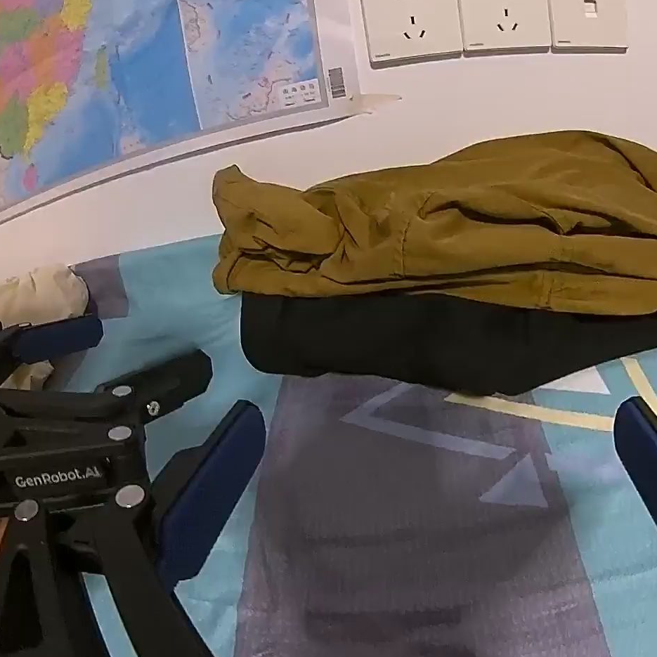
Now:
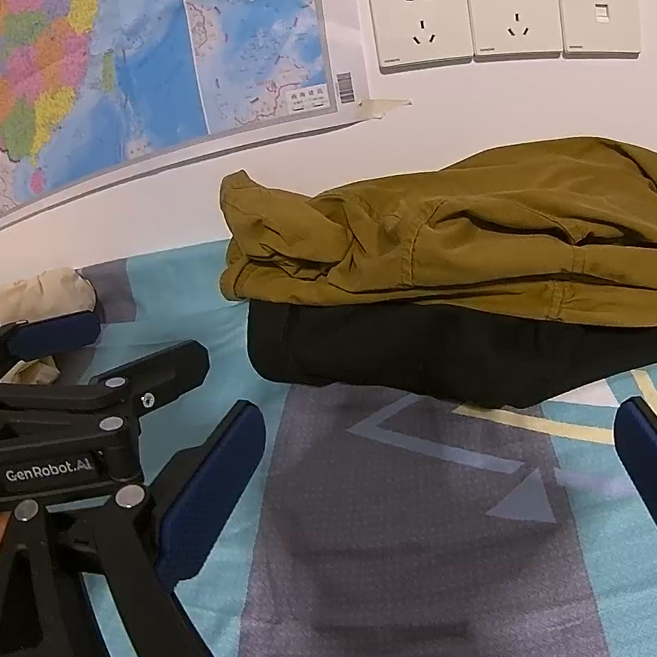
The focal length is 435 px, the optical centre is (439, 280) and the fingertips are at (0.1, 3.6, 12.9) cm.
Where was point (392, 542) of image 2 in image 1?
[386, 529]
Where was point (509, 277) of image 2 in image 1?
[498, 267]
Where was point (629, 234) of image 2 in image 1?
[617, 224]
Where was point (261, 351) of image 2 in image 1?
[254, 343]
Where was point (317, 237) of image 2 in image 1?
[309, 230]
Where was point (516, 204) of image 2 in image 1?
[506, 195]
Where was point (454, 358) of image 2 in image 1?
[445, 347]
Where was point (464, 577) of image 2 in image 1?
[458, 563]
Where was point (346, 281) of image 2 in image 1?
[338, 272]
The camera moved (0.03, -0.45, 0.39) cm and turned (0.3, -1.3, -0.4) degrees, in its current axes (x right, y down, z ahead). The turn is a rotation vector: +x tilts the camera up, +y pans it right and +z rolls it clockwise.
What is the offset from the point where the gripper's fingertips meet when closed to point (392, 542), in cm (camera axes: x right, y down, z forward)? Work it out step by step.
In image 1: (386, 529)
Lens distortion: too large to triangulate
Depth by eye ~ 17.7 cm
Right of the camera ~ -2.2 cm
Down from the camera ~ 12.4 cm
Offset = (right, down, depth) - fingertips = (-2.2, 12.4, 17.7) - (0.1, 3.6, 12.9) = (-2.3, 8.8, 4.8) cm
Would closing now pinch that exact spot? no
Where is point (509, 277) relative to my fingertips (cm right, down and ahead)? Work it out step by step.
In image 1: (498, 267)
Lens distortion: small
With the camera's turn undone = (498, 267) rotated by (-0.3, 1.3, 0.4) degrees = (508, 270)
Disparity in y = 270 - 277 = -7 px, too small to triangulate
Depth by eye ~ 26.0 cm
Right of the camera = (x - centre x) * depth / focal length = (509 - 439) * 26.0 / 435 = 4.2 cm
Down from the camera = (y - centre y) * depth / focal length = (277 - 280) * 26.0 / 435 = -0.2 cm
Offset = (right, down, depth) - fingertips = (4.2, -0.2, 26.0) - (0.1, 3.6, 12.9) = (4.1, -3.8, 13.1) cm
Would closing now pinch that exact spot? no
